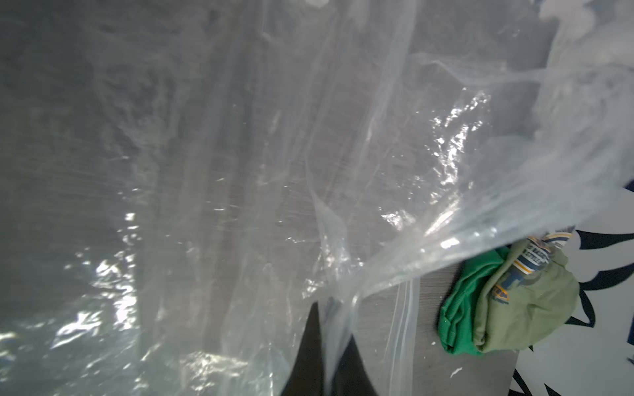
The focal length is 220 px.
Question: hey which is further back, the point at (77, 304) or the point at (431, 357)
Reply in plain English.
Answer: It would be the point at (431, 357).

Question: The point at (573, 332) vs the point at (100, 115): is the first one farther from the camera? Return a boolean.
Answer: true

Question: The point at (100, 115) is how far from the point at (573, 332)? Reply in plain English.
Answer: The distance is about 87.8 centimetres.

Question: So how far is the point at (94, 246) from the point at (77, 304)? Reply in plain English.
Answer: Straight line: 3.4 centimetres.

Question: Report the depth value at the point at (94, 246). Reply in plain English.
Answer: That's 13.0 centimetres.

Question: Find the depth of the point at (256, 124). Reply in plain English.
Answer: It's roughly 16.3 centimetres from the lens.

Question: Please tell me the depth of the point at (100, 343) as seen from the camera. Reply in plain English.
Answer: 13.7 centimetres.

